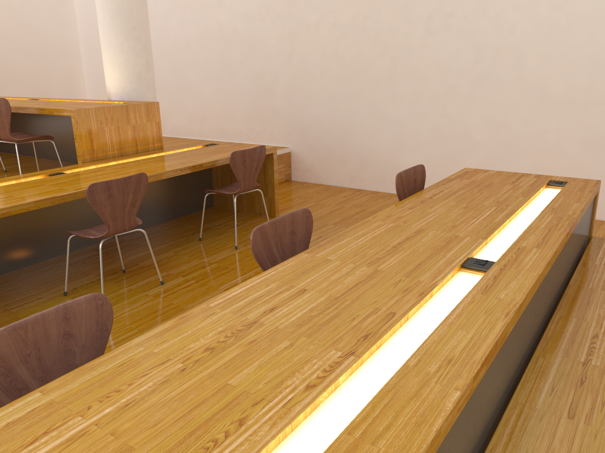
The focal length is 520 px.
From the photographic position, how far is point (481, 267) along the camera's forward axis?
68.2 inches

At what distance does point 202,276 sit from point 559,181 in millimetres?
2146

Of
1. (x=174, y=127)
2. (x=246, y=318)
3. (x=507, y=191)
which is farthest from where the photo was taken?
(x=174, y=127)

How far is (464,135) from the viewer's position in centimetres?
468

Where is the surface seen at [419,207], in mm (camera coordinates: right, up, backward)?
(547, 89, -2442)

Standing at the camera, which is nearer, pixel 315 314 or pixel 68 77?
pixel 315 314

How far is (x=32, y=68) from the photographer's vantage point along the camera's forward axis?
22.8 feet

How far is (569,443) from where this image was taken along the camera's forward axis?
4.50 ft

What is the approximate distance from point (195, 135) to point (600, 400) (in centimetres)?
577

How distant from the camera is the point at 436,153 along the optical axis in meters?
4.87

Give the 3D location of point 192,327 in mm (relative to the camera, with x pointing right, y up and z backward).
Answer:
(-286, -263, -1366)

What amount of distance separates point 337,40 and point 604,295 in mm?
3737

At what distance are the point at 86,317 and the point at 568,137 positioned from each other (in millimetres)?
4044

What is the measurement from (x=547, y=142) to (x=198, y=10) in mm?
4078

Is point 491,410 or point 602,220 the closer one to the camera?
point 491,410

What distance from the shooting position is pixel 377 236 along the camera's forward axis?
6.69 feet

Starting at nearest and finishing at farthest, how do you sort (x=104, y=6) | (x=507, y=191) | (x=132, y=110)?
(x=507, y=191), (x=132, y=110), (x=104, y=6)

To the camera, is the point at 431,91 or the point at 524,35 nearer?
the point at 524,35

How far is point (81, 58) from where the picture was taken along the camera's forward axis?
750 cm

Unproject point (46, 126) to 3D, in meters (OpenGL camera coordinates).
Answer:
(-2.55, 1.00, -5.21)

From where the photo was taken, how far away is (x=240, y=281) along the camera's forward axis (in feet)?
10.4

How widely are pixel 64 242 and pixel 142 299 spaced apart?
3.62 feet

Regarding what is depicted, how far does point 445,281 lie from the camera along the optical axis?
1.65 m
